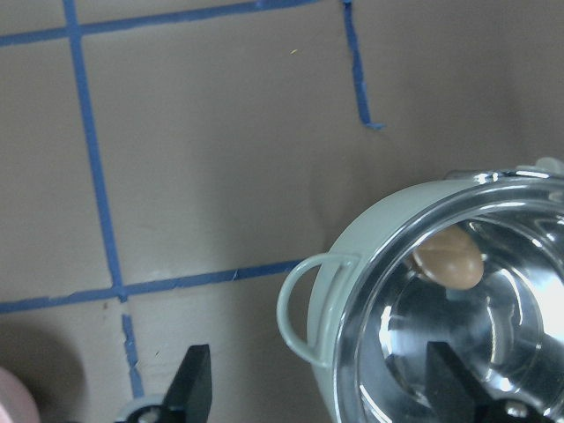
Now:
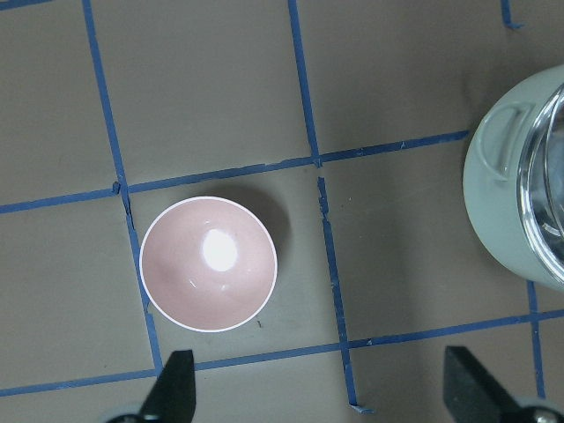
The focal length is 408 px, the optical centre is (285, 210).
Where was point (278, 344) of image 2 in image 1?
hidden
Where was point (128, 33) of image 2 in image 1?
out of view
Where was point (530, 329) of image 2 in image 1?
hidden
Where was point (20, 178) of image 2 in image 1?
out of view
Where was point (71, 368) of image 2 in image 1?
out of view
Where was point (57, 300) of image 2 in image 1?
out of view
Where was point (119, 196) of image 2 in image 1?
out of view
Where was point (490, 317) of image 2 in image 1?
hidden
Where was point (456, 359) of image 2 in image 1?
on the gripper
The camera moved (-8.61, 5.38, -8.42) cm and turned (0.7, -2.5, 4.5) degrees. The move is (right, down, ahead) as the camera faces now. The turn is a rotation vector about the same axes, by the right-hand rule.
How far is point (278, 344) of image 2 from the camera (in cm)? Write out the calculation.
Same point in image 1: hidden, so can't triangulate
Depth ≈ 51.8 cm
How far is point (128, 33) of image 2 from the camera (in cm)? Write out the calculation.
Same point in image 1: out of view, so can't triangulate
Depth ≈ 48.2 cm
